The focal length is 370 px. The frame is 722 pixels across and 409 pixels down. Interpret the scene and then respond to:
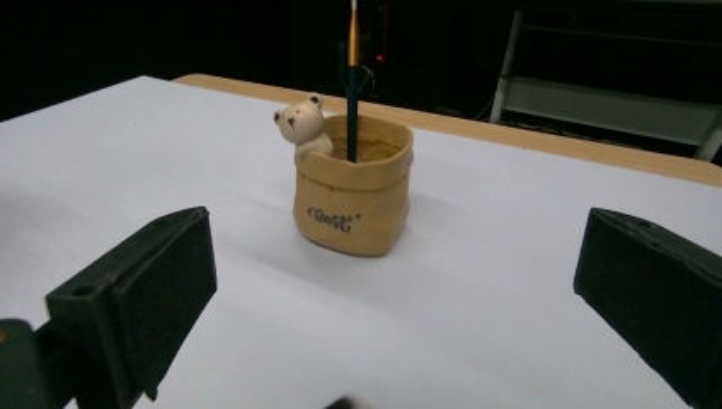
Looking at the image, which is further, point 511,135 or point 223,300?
point 511,135

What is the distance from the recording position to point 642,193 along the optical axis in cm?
31.5

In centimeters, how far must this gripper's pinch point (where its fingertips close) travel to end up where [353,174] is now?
10.8

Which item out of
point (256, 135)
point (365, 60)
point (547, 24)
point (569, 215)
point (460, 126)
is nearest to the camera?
point (569, 215)

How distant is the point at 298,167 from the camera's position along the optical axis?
23.7cm

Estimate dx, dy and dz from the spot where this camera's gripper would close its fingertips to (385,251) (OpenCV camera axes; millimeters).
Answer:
(9, 26, 144)

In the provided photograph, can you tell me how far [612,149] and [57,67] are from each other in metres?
1.364

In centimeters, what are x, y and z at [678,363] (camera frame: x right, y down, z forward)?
(5.9, 2.9, 6.7)

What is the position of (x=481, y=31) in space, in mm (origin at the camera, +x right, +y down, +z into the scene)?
(523, -744, 1586)

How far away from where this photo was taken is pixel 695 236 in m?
0.270

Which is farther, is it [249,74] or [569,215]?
[249,74]

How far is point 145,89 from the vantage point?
21.97 inches

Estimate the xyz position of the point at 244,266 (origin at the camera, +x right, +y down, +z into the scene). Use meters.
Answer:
(-0.080, 0.043, 0.255)

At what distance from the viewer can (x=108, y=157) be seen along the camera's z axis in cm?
38.9

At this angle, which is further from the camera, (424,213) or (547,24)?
(547,24)

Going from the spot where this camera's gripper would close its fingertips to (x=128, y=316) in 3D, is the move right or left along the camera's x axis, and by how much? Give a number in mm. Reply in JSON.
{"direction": "left", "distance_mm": 46}

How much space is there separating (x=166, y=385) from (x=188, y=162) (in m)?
0.245

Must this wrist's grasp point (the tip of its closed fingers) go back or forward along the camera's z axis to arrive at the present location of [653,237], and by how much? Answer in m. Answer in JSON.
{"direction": "back", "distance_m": 0.039}

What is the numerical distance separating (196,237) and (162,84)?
0.602 metres

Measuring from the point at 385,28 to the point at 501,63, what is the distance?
0.669 meters

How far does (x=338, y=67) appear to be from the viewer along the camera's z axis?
65.15 inches

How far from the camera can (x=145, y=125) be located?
1.488 ft

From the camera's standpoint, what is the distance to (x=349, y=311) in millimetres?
223

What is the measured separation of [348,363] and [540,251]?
0.157 m

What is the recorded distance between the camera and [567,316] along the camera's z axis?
8.49 inches

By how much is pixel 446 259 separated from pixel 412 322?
0.194 feet

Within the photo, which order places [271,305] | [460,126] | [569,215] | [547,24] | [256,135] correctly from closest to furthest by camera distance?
[271,305]
[569,215]
[256,135]
[460,126]
[547,24]
